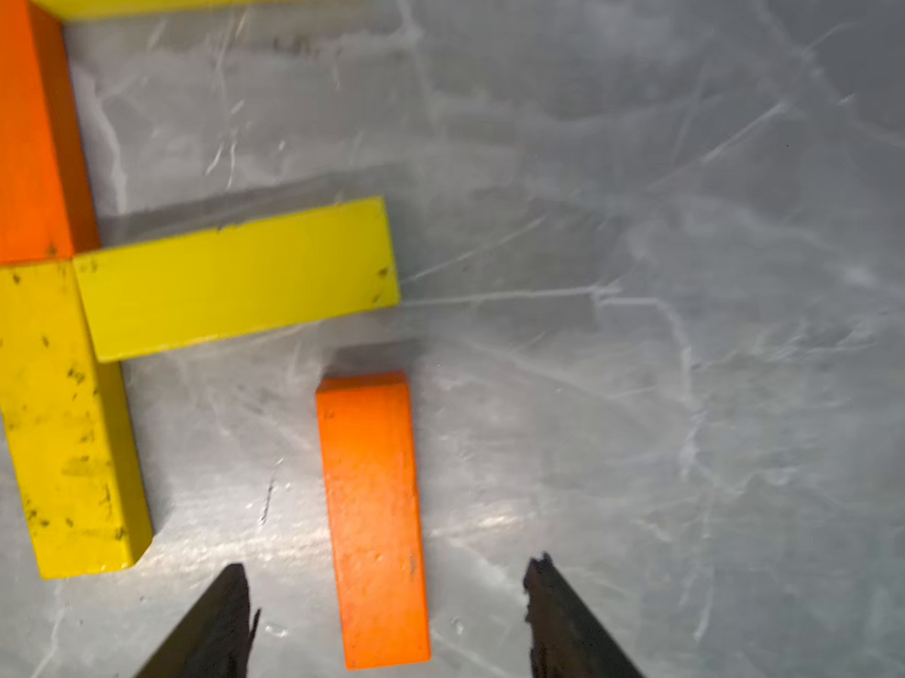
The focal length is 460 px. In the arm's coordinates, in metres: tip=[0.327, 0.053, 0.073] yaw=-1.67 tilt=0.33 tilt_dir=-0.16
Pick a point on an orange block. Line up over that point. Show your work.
Orange block: pixel (372, 516)
Spot straight below the gripper: (390, 480)
Gap right in the image ≈ -0.005 m
Gap up in the image ≈ -0.011 m
Image right, in the arm's axes = (cos(yaw), sin(yaw)) = (cos(-1.67), sin(-1.67)) = (-0.099, -0.995)
Image up, in the arm's axes = (-sin(yaw), cos(yaw)) = (0.995, -0.099)
Move = gap right × image right + gap up × image up = -0.005 × (-0.099, -0.995) + (-0.011) × (0.995, -0.099) = (-0.010, 0.006) m
Goal = tip + move = (0.327, 0.053) + (-0.010, 0.006) = (0.317, 0.059) m
Length of the move = √((-0.010)² + 0.006²) = 0.012 m
Lined up before moving (within 0.02 m)? 0.012 < 0.02, so yes
